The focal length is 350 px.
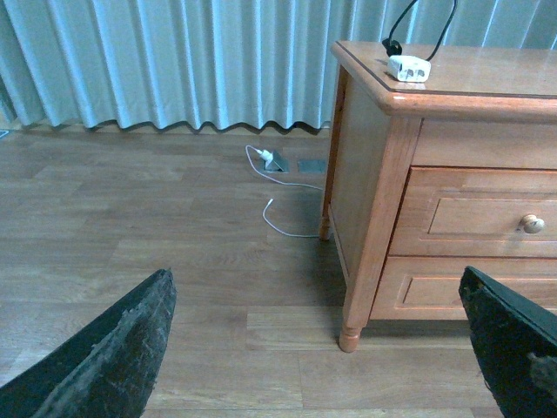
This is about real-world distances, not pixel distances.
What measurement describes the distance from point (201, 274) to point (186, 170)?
572mm

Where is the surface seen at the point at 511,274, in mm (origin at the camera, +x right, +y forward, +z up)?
(370, 545, -96)

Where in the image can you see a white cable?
(271, 201)

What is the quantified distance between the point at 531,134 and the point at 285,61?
3.963 ft

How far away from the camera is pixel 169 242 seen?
3.143 feet

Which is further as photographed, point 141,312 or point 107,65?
point 107,65

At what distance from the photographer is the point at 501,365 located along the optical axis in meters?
0.081

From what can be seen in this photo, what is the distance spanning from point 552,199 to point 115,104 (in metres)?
1.577

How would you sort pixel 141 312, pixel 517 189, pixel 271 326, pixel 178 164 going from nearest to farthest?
1. pixel 141 312
2. pixel 517 189
3. pixel 271 326
4. pixel 178 164

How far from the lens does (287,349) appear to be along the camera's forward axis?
0.687 metres

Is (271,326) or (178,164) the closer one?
(271,326)

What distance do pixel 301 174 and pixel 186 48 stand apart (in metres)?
0.704

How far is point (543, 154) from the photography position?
1.418 feet

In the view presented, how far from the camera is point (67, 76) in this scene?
4.762ft

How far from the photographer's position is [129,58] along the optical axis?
1432 millimetres

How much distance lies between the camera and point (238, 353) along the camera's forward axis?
0.679m

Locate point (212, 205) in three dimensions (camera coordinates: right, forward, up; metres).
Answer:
(-0.209, 1.115, 0.027)

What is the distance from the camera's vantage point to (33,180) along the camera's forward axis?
1.206 meters
